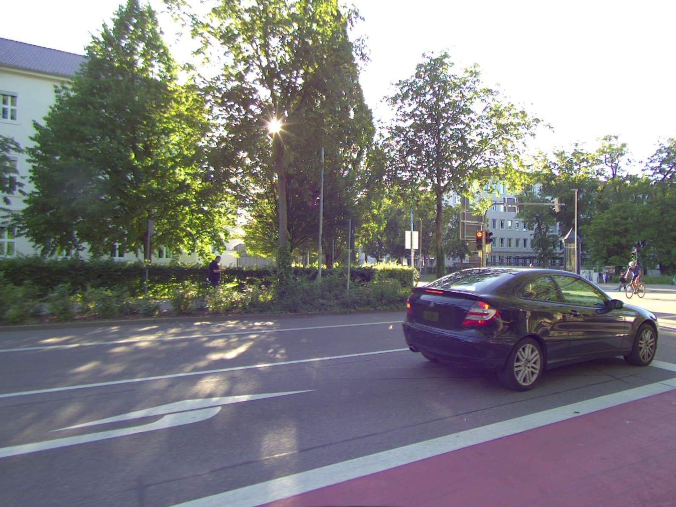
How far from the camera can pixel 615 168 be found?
5055 cm

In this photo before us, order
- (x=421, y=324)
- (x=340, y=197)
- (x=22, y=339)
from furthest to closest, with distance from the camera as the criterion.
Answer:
(x=340, y=197), (x=22, y=339), (x=421, y=324)

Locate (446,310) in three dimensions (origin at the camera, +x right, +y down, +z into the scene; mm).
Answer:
(1332, 671, 5010)

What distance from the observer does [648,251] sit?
45486mm

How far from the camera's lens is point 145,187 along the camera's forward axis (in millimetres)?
17179

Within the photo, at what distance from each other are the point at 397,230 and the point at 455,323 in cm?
6327

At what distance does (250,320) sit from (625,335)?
8.34 m

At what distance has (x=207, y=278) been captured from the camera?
1586 cm

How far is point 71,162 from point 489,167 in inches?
680

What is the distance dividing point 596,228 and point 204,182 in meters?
46.8

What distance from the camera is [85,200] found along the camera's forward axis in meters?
16.7

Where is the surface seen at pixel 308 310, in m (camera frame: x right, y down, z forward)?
(-0.93, 1.76, 13.42)

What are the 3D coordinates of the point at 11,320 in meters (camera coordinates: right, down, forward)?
(-7.60, 1.50, 10.09)

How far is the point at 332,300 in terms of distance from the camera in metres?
14.1

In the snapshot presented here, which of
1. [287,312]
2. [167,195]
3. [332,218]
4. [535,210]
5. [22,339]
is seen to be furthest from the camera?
[535,210]

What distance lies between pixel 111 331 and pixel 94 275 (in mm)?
9128

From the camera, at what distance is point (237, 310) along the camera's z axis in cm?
1255

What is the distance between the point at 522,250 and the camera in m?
77.2

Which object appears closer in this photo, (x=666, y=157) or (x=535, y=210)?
(x=666, y=157)

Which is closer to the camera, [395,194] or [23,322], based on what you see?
[23,322]

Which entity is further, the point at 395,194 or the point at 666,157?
the point at 666,157

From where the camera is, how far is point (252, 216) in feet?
69.8

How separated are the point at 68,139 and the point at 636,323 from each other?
19.6 m
